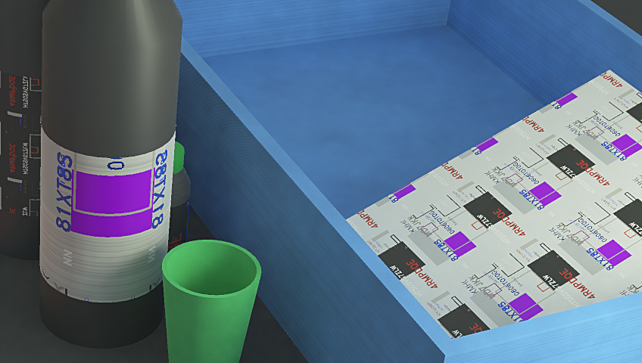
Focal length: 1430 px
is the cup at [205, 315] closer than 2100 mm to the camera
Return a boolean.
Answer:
true
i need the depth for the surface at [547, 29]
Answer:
1339 mm
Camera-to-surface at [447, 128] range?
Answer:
1305 mm
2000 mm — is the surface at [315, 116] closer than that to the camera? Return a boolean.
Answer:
true
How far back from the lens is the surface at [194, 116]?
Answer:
1115 mm
